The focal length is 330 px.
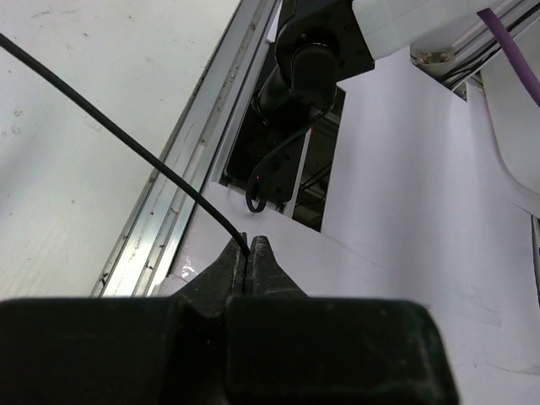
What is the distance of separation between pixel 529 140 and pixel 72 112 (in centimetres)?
62.0

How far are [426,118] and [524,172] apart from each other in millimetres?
192

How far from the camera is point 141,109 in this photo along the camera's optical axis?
0.295m

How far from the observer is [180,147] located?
30.4 centimetres

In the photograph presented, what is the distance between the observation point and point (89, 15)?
0.305 metres

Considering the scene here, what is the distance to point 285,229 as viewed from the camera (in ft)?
1.035

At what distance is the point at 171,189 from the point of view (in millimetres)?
286

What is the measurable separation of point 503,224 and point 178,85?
49.5 cm

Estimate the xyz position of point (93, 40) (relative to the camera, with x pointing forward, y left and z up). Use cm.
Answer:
(29.8, 15.5, 15.0)

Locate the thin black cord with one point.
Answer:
(126, 138)

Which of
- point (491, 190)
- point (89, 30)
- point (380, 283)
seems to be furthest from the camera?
point (491, 190)

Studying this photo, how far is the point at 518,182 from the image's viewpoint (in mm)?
548

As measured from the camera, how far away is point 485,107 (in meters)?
0.587

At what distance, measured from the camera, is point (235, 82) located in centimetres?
37.1

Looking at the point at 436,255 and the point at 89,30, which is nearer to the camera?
the point at 89,30

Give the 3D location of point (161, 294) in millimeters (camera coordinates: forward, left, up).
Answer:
(246, 76, -66)

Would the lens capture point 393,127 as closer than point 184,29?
No

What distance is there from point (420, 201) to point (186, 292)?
1.333 feet
